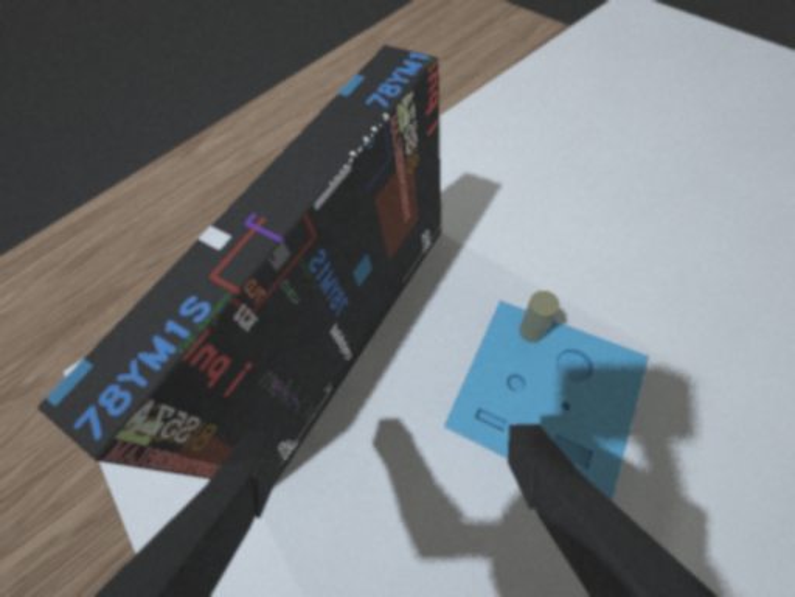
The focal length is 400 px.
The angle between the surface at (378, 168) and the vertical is 0°.
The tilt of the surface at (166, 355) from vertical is 90°.
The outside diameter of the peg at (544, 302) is 1.5 cm.
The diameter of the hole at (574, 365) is 1.9 cm.
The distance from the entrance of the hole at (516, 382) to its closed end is 0.7 cm.
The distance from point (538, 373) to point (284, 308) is 14.4 cm.
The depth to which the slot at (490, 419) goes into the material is 0.6 cm.
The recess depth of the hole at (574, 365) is 0.6 cm.
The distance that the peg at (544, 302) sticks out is 3.6 cm.
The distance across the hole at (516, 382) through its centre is 1.0 cm.
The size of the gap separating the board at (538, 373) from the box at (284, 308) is 5.9 cm.
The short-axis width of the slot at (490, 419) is 0.6 cm.
